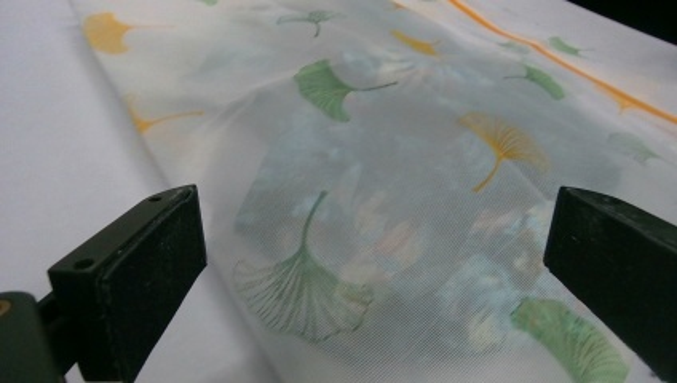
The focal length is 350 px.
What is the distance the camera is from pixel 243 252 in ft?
0.554

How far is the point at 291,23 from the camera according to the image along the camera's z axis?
0.271 m

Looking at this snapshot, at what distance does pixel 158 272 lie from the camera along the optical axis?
0.073 m

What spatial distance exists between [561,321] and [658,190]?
0.473ft

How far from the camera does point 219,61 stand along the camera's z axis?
0.241 meters

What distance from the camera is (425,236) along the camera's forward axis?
174mm

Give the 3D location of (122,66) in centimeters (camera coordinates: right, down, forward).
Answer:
(-15.4, -8.9, 24.4)

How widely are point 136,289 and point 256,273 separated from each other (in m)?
0.099

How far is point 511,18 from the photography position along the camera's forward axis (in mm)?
443

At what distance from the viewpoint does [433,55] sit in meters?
0.278

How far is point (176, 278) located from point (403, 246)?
11.4 centimetres

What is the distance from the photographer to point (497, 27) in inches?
16.31

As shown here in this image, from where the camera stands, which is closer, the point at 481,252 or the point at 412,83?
the point at 481,252

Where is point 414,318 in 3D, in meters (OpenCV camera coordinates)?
(0.034, 0.056, 0.154)

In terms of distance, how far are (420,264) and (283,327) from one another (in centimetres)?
7.0

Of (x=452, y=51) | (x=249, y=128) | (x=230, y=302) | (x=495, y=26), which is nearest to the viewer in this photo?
(x=230, y=302)

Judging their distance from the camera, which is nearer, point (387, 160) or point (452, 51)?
point (387, 160)

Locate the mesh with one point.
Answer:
[384,240]
